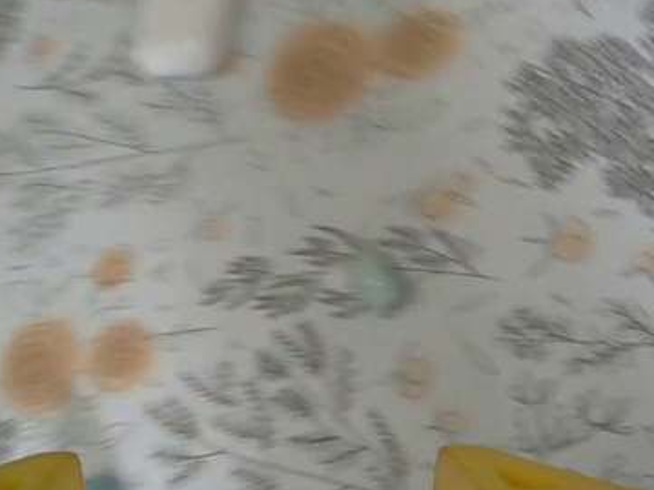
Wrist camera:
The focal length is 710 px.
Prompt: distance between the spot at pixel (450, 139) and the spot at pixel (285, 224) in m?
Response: 0.071 m

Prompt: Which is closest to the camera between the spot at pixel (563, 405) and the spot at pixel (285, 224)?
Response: The spot at pixel (563, 405)

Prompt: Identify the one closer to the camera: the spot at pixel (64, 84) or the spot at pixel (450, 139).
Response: The spot at pixel (450, 139)

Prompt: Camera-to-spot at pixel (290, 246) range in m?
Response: 0.277 m

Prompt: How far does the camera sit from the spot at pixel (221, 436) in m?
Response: 0.266 m

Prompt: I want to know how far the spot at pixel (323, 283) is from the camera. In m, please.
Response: 0.270 m

